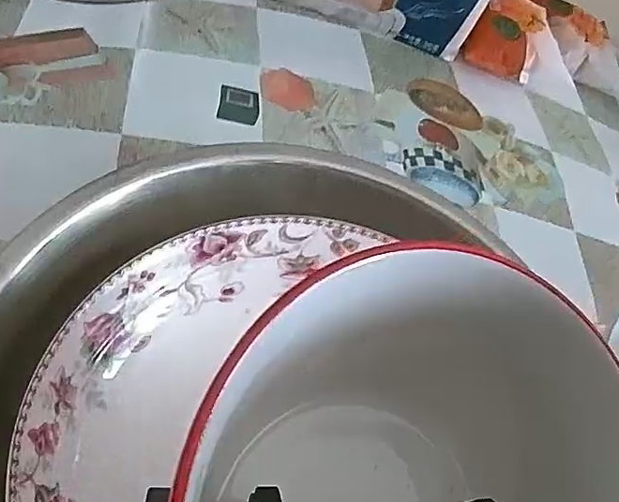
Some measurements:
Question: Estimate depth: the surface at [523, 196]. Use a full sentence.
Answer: The camera is separated from the surface at [523, 196] by 32.9 cm.

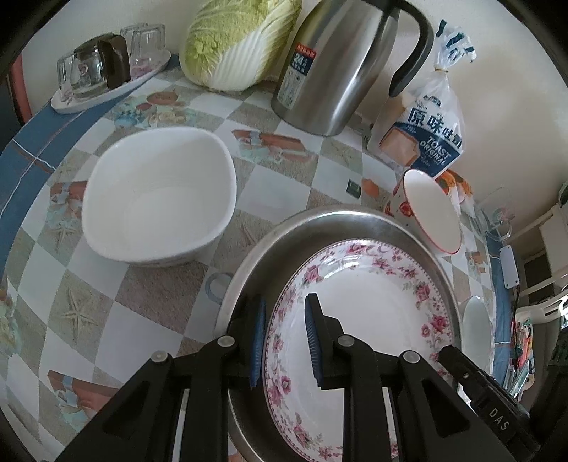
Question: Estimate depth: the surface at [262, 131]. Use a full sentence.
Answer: The camera is separated from the surface at [262, 131] by 25.5 cm.

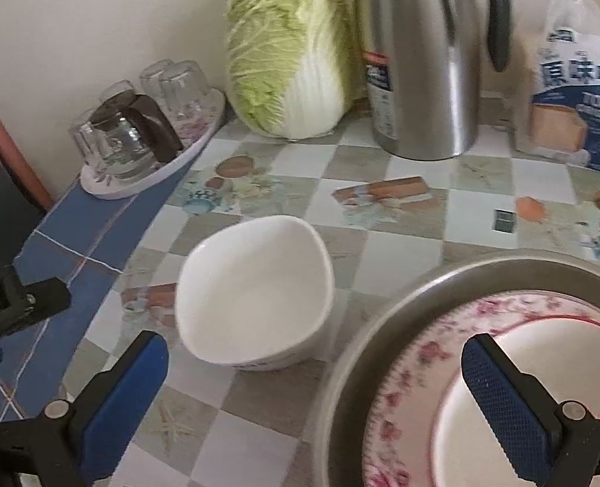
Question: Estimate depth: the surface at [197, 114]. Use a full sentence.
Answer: The camera is separated from the surface at [197, 114] by 51.6 cm.

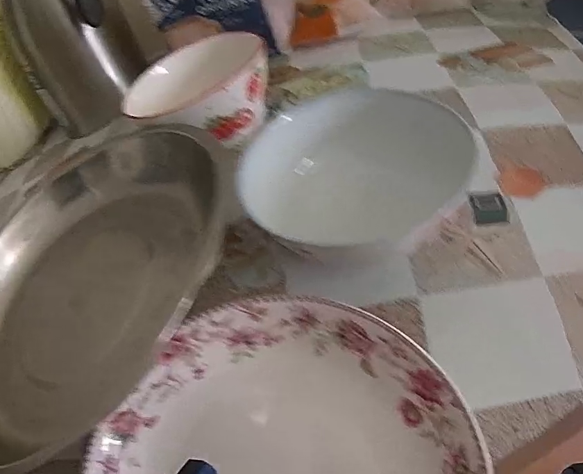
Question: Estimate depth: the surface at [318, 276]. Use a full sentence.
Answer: The camera is separated from the surface at [318, 276] by 22.5 cm.

